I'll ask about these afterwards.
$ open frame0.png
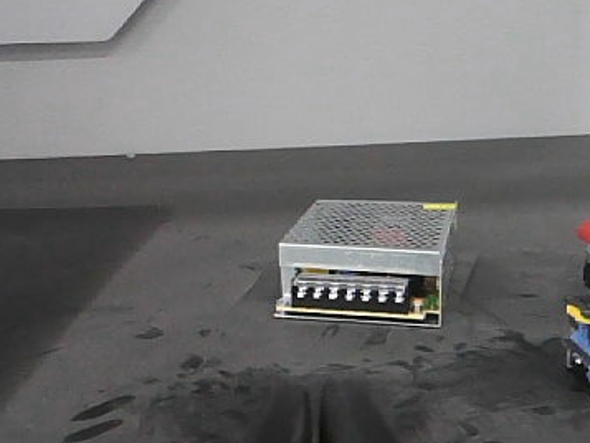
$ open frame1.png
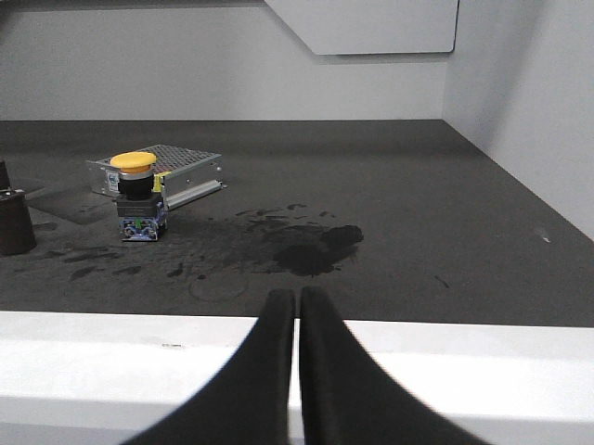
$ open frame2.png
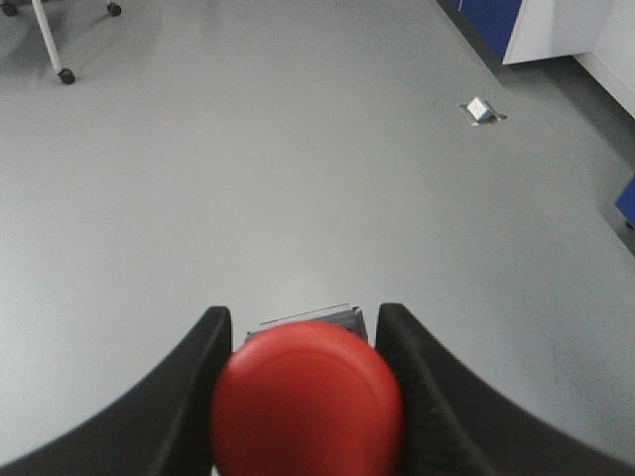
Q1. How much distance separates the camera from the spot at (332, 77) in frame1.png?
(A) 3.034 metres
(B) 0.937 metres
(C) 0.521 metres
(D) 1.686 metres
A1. B

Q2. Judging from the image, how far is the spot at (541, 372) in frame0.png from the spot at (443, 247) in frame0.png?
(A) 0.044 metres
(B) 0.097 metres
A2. B

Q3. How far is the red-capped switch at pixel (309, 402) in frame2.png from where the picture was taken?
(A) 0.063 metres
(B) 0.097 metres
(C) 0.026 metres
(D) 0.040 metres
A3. B

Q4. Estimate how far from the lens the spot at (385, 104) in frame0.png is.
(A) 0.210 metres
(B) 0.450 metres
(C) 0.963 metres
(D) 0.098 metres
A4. C

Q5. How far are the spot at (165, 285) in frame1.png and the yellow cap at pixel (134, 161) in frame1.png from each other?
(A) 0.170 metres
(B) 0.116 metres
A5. B

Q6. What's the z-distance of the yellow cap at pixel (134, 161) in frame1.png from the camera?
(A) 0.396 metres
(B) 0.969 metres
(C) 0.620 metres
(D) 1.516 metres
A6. A

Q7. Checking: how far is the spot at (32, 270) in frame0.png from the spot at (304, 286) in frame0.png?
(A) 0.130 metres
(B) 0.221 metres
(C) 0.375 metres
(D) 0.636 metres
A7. B

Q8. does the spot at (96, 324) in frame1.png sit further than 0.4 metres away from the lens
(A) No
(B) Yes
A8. A

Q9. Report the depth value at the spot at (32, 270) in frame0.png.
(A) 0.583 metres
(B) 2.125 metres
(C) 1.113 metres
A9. A

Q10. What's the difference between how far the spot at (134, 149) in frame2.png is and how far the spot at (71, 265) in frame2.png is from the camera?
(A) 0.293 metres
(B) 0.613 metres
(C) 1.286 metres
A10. A

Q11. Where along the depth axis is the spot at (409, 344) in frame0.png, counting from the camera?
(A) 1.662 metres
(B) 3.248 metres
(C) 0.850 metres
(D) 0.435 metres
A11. D

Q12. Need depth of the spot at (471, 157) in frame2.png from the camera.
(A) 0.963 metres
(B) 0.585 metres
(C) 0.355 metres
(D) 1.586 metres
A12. D

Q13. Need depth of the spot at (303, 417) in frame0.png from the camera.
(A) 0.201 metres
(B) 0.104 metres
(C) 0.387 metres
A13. B

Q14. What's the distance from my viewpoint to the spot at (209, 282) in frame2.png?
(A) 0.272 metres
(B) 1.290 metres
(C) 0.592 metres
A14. B

